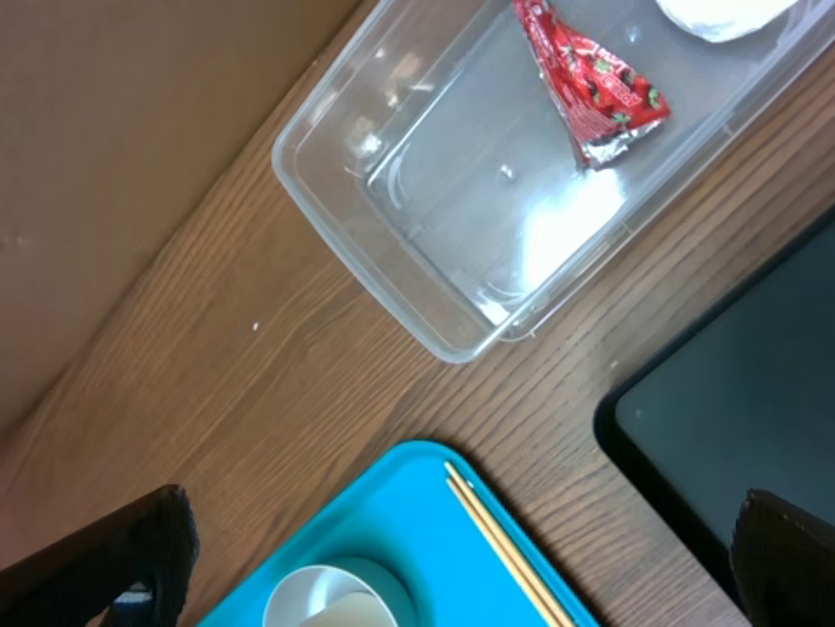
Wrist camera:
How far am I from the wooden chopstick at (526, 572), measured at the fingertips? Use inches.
Approximately 13.5 in.

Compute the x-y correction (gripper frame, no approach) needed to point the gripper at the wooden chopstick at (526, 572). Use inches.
Right by 1.8 in, down by 10.4 in.

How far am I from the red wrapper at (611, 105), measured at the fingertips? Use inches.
Approximately 12.9 in.

